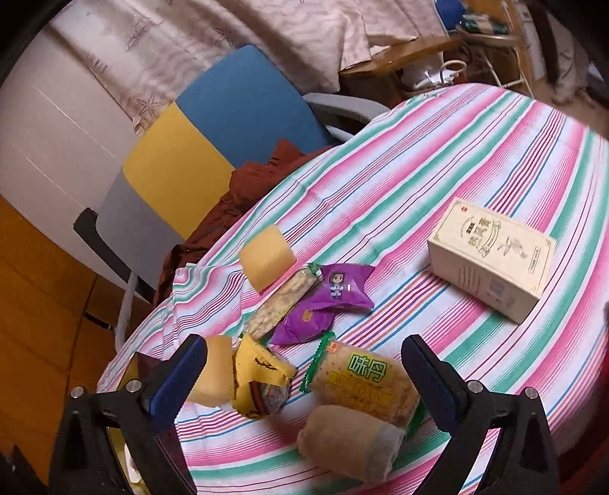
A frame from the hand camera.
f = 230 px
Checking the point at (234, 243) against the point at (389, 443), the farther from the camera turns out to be the point at (234, 243).
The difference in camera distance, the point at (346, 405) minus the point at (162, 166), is -23.1 inches.
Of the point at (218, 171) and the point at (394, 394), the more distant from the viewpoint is the point at (218, 171).
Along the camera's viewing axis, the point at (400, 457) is 4.8 inches out.
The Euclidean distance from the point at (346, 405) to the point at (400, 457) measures 2.5 inches.
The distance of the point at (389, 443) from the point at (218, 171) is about 36.0 inches.
